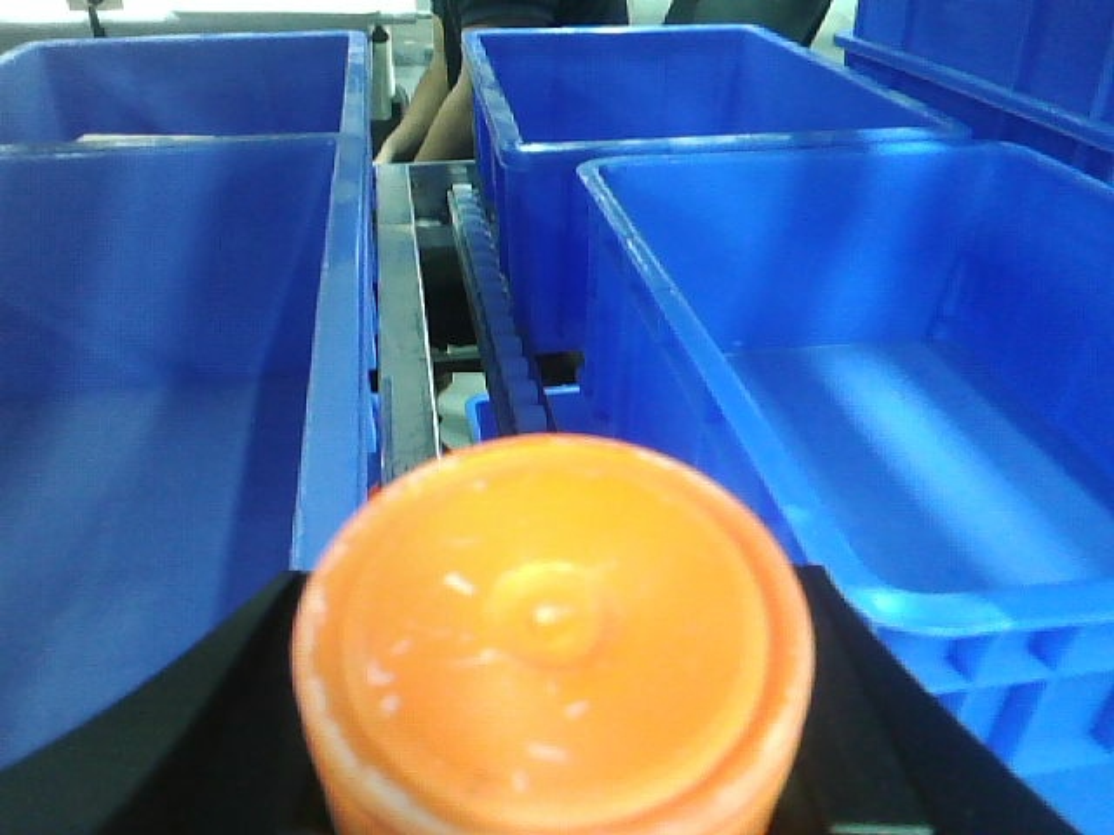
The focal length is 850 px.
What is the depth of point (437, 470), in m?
0.097
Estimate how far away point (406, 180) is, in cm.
89.8
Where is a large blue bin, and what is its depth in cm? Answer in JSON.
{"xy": [864, 334], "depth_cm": 67.2}
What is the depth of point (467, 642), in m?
0.081
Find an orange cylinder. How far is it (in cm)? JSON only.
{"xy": [554, 635], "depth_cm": 8.2}
